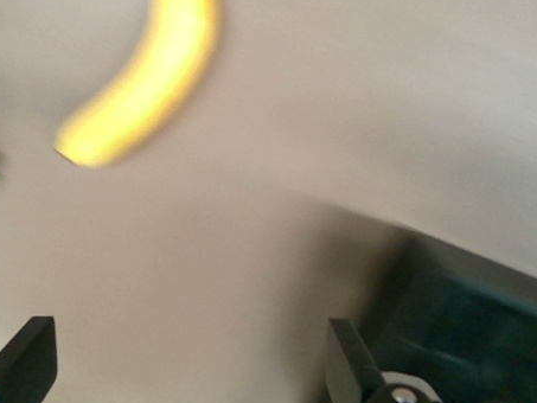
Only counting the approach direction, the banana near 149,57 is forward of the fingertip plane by 18 centimetres.
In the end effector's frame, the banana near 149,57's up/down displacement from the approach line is 13 centimetres up.
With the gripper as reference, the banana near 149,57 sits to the left.
